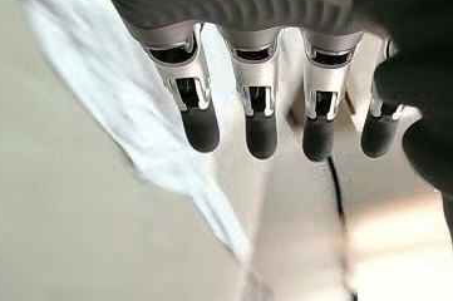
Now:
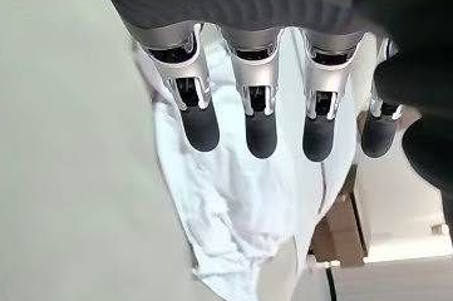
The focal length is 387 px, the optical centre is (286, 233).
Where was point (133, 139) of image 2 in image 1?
[10, 47]
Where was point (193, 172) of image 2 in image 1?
[97, 69]
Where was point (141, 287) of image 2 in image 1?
[78, 200]
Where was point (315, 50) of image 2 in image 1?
on the gripper
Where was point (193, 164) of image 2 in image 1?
[96, 62]
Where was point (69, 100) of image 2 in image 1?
out of view
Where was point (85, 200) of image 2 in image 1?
out of view
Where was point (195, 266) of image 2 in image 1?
[133, 167]
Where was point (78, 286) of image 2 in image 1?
[7, 213]
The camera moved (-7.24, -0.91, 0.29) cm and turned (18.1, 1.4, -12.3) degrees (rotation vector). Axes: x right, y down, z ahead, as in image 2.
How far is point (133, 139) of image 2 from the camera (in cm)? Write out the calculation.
Match in image 1: (10, 47)
Lens distortion: small
With the camera's turn undone = (10, 47) rotated by (-18.1, -1.4, 12.3) degrees = (57, 131)
Shift in x = 57 − 133 = -76 px
Pixels from centre = 57 − 286 = -229 px
Depth = (focal length × move right − pixels from centre × move ahead) / shift = (387 × (-7.24) − (-229) × 0.29) / (-76) = (-2801.88 − (-66.41)) / (-76) = -2735.47 / (-76) = 36.0 cm
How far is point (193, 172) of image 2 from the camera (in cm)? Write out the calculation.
Match in image 1: (97, 69)
Lens distortion: small
With the camera's turn undone = (97, 69) rotated by (-18.1, -1.4, 12.3) degrees = (127, 165)
Shift in x = 127 − 193 = -66 px
Pixels from centre = 127 − 286 = -159 px
Depth = (focal length × move right − pixels from centre × move ahead) / shift = (387 × (-7.24) − (-159) × 0.29) / (-66) = (-2801.88 − (-46.11)) / (-66) = -2755.77 / (-66) = 41.8 cm
